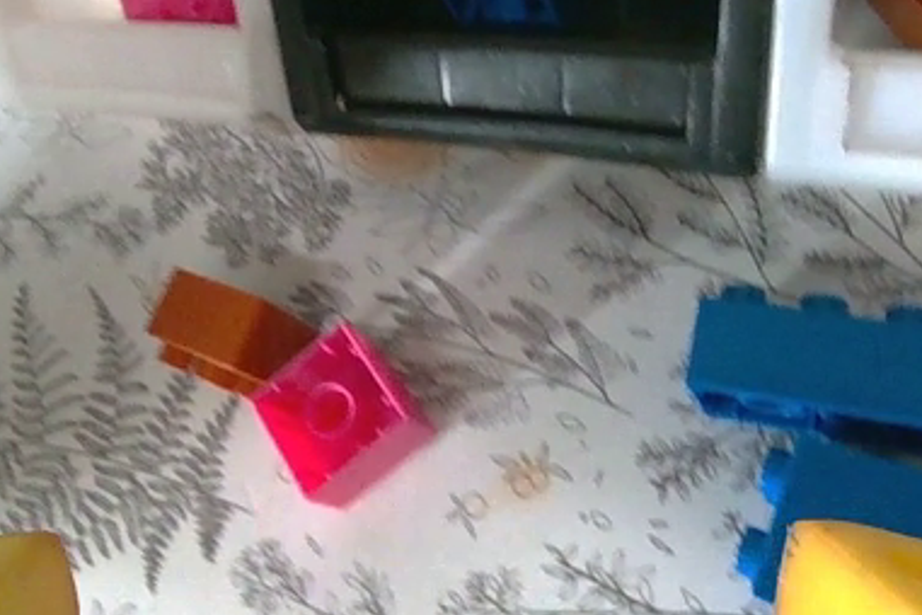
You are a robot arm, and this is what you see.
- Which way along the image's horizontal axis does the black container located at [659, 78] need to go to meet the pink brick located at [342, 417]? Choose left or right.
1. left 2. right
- 1.
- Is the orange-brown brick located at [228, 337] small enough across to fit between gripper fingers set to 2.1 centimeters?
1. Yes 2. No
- 2.
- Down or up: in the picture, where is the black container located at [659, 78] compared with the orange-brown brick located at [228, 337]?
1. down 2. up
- 2.
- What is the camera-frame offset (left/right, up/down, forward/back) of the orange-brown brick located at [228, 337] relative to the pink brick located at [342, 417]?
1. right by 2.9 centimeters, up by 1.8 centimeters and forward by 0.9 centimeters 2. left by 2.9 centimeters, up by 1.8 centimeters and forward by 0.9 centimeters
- 2.
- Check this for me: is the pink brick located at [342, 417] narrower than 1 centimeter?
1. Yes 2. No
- 2.
